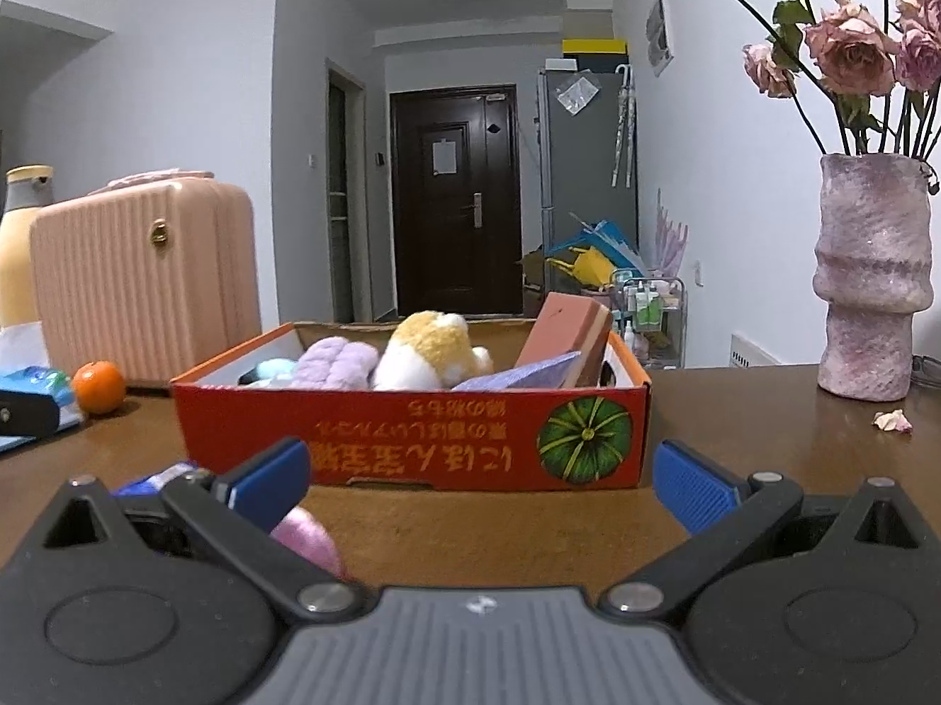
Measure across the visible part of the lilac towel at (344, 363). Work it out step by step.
True span ≈ 6.0 cm
Edges: (297, 362), (376, 364)
Span in the image = sqrt((376 - 297)^2 + (364 - 362)^2) = 79 px
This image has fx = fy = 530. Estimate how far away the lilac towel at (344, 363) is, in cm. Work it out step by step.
Depth = focal length * true span / span in the image = 530 * 6.0 / 79 = 40.3 cm
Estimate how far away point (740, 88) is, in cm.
125.2
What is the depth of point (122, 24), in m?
2.55
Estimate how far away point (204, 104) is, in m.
2.61
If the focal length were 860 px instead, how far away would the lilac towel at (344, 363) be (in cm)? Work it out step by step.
Depth = focal length * true span / span in the image = 860 * 6.0 / 79 = 65.3 cm
